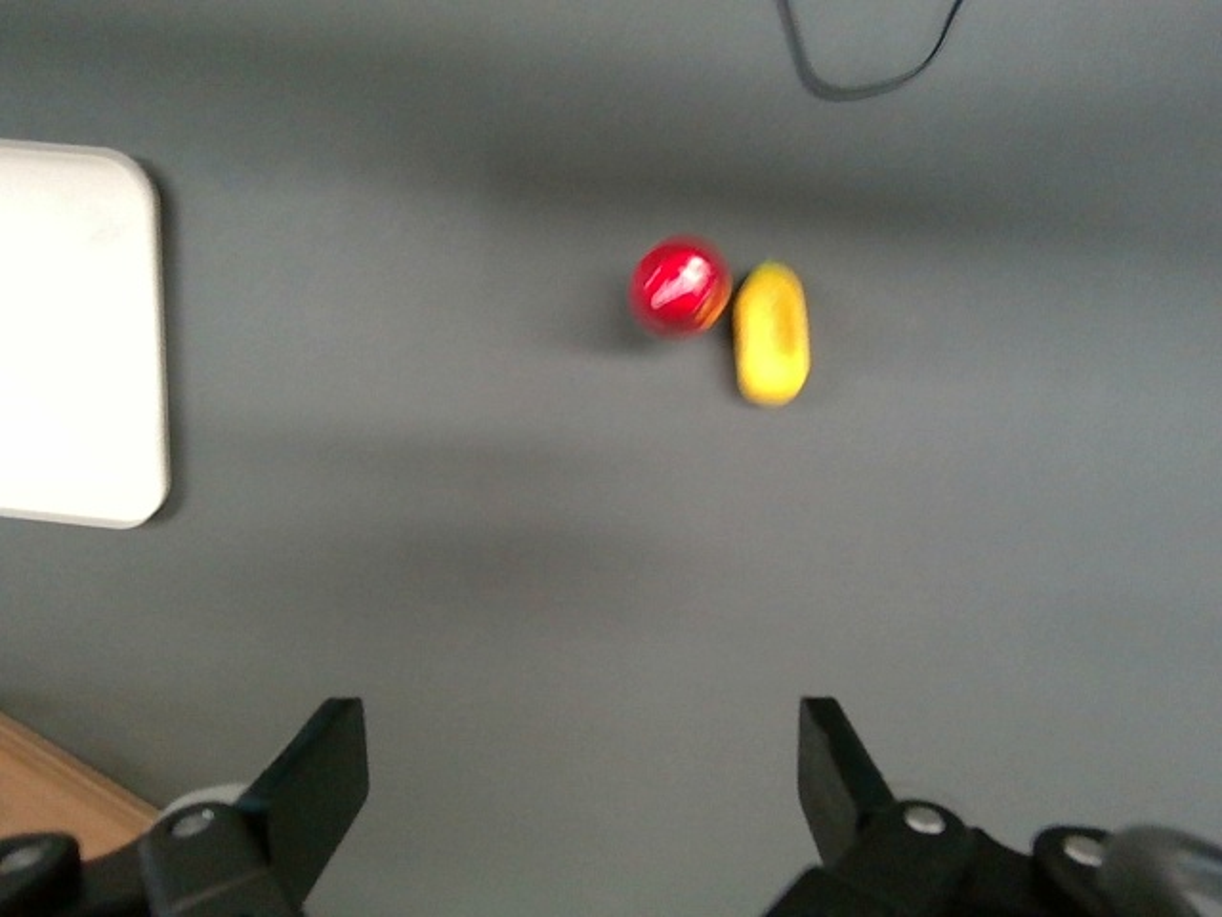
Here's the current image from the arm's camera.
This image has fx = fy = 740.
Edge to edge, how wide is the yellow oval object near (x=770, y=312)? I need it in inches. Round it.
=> 2 in
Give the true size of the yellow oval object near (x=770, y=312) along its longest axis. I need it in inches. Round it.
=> 4 in
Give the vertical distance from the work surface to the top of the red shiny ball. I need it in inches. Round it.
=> 6 in
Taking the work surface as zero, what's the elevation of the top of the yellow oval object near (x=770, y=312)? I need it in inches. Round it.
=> 2 in
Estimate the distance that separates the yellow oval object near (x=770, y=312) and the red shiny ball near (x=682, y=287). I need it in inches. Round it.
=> 5 in
